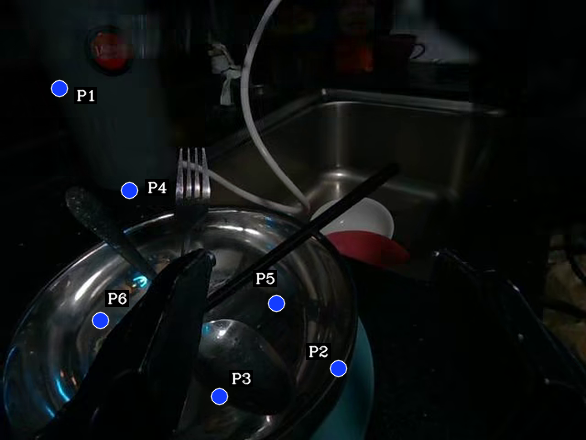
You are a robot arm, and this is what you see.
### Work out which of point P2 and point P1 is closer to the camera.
Point P2 is nearer.

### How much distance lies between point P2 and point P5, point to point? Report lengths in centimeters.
7.2cm or so.

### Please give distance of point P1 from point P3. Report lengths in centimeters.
approx 41.3cm

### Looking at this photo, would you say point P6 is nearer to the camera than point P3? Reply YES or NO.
NO

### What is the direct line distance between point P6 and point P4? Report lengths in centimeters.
They're about 30.9cm apart.

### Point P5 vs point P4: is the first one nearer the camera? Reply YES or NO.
YES

